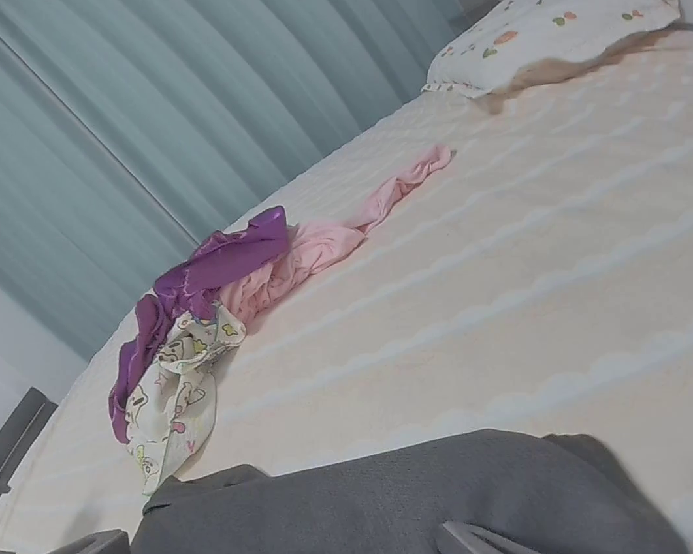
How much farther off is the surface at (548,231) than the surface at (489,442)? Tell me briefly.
13.3 cm behind.
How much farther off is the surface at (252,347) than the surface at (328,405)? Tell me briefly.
14.0 cm behind.
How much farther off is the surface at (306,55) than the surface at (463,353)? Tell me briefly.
111.5 cm behind.
